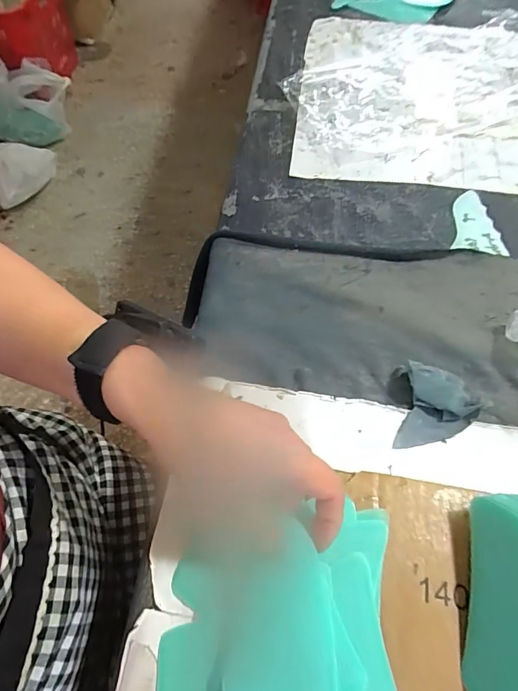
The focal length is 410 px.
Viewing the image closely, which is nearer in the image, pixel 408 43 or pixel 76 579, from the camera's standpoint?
pixel 76 579

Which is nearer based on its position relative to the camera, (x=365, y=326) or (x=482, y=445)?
(x=482, y=445)

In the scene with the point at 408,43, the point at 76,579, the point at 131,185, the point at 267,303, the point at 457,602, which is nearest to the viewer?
the point at 457,602

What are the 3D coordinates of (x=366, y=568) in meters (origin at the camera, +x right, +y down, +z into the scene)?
(0.069, 0.145, 0.261)

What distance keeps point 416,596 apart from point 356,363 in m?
0.17

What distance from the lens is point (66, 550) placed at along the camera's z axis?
12.02 inches

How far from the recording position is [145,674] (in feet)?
0.79

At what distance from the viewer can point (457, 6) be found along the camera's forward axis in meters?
0.62

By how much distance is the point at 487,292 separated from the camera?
15.14 inches

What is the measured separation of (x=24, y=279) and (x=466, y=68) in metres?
0.57

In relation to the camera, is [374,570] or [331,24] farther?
[331,24]

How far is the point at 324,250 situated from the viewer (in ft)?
1.33

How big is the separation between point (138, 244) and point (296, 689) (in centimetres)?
129.3

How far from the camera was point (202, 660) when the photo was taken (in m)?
0.25

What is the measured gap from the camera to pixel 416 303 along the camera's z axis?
37.6cm

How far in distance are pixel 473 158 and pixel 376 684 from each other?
49.0 centimetres

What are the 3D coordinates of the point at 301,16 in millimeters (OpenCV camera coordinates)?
(59, -465, 621)

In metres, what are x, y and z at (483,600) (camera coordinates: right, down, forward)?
(0.140, 0.160, 0.253)

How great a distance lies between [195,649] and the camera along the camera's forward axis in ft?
0.83

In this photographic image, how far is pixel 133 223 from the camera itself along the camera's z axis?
4.549ft

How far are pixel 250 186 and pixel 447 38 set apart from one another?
0.35 metres

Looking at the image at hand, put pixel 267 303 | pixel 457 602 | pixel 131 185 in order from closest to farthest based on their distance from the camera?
1. pixel 457 602
2. pixel 267 303
3. pixel 131 185

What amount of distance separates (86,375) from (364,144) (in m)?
0.40
